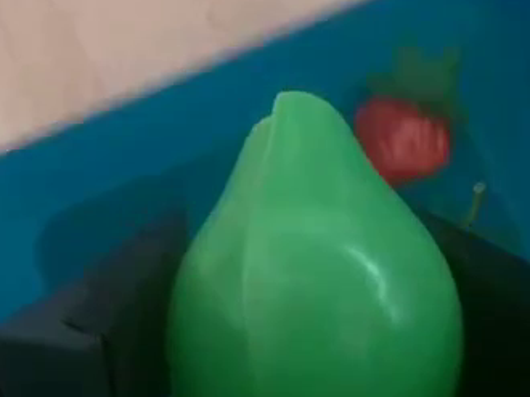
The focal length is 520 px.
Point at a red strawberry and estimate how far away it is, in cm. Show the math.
Position in the image: (402, 139)
Edge pixels: (384, 95), (429, 175)
Span in the image = √((429 - 384)² + (175 - 95)²) = 92 px
True span ≈ 2.9 cm
Distance = focal length × true span / span in the image = 520 × 2.9 / 92 = 16.4 cm
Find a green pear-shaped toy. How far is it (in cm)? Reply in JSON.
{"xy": [310, 286], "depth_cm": 7.0}
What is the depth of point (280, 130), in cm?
8.9
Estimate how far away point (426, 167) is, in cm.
16.6
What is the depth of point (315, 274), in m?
0.07
